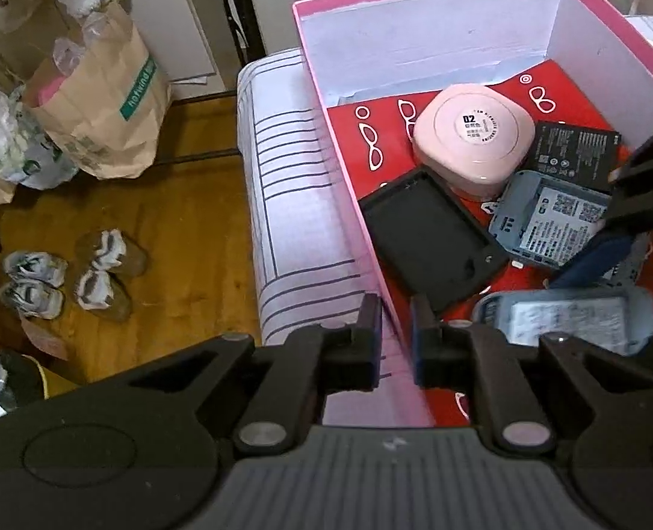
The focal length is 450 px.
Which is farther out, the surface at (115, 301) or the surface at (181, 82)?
The surface at (181, 82)
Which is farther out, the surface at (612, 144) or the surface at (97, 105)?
The surface at (97, 105)
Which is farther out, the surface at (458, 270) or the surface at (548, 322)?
The surface at (458, 270)
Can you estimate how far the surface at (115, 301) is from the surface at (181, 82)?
68.0 centimeters
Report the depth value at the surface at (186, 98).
119.0 centimeters
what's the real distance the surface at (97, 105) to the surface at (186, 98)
38.4 centimeters
